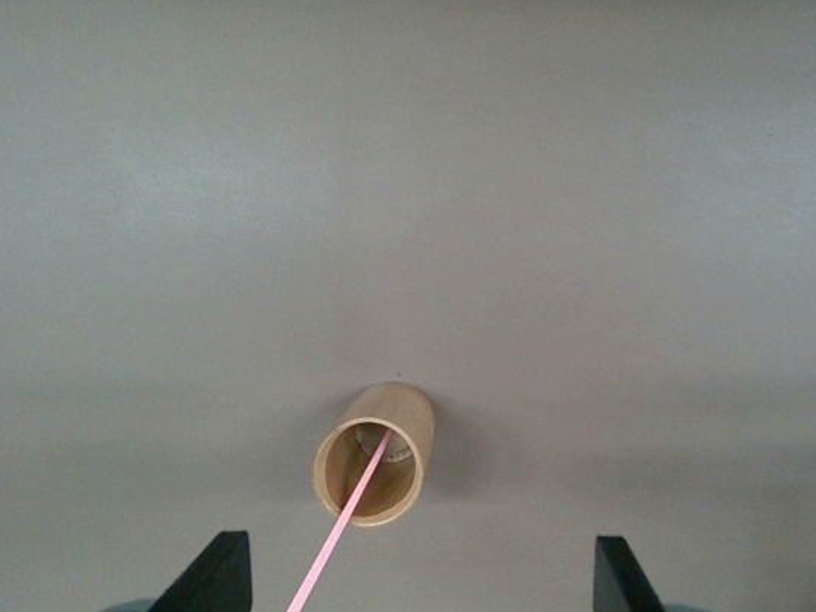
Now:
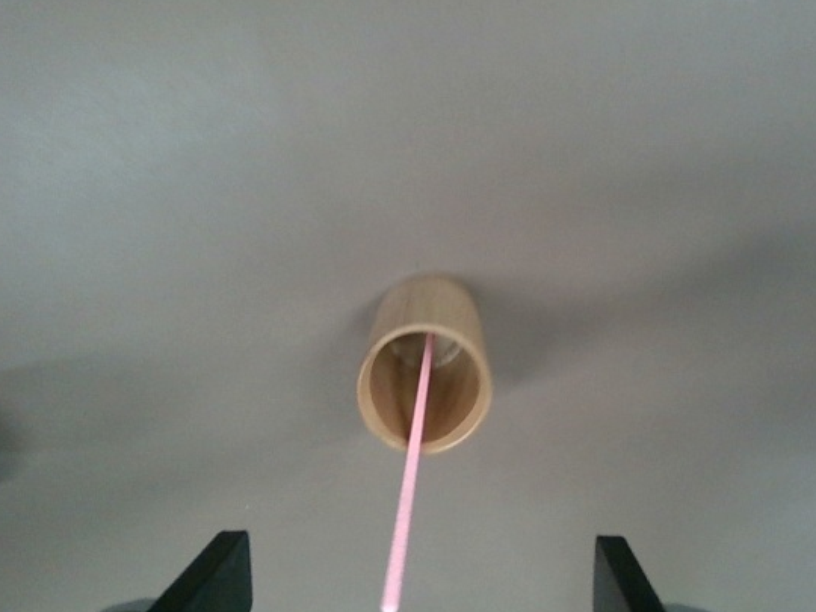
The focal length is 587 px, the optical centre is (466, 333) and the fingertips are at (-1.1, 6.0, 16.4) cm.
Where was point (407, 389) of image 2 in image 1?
[356, 471]
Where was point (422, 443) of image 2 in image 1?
[352, 515]
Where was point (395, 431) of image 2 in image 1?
[334, 500]
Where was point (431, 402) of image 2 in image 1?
[371, 486]
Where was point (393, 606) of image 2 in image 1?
out of view
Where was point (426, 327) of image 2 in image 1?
[388, 424]
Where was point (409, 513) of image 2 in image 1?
[322, 566]
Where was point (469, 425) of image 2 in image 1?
[393, 513]
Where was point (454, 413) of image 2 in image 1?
[386, 501]
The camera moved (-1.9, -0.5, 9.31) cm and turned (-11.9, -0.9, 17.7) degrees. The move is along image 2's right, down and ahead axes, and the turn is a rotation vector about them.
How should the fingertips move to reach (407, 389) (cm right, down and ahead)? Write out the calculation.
Match in image 1: (356, 471)
Lens distortion: small, but the shift is too small to rely on once the turn is undone
Depth: about 42.1 cm
Right of the camera = (x - centre x) * depth / focal length = (407 - 466) * 42.1 / 587 = -4.2 cm
Down from the camera = (y - centre y) * depth / focal length = (389 - 333) * 42.1 / 587 = 4.0 cm
From the fingertips = (right, down, depth) - fingertips = (-4.2, 4.0, 42.1) - (-1.1, 6.0, 16.4) = (-3.1, -2.0, 25.7) cm
Between the fingers? no
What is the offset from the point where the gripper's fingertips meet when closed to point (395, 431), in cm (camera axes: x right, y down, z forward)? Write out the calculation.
Match in image 1: (334, 500)
Lens distortion: small
With the camera's turn undone = (334, 500) rotated by (11.9, 0.9, -17.7) degrees = (385, 404)
Parallax in y = 404 - 431 = -27 px
Pixels from centre = 404 - 333 = 71 px
Depth = (focal length * move down - pixels from centre * move ahead) / parallax = (587 * (-0.5) - 71 * 9.31) / (-27) = (-293.5 - 661.01) / (-27) = -954.51 / (-27) = 35.4 cm
Right of the camera = (x - centre x) * depth / focal length = (395 - 466) * 35.4 / 587 = -4.3 cm
Down from the camera = (y - centre y) * depth / focal length = (431 - 333) * 35.4 / 587 = 5.9 cm
From the fingertips = (right, down, depth) - fingertips = (-4.3, 5.9, 35.4) - (-1.1, 6.0, 16.4) = (-3.2, -0.1, 19.0) cm
Between the fingers? no
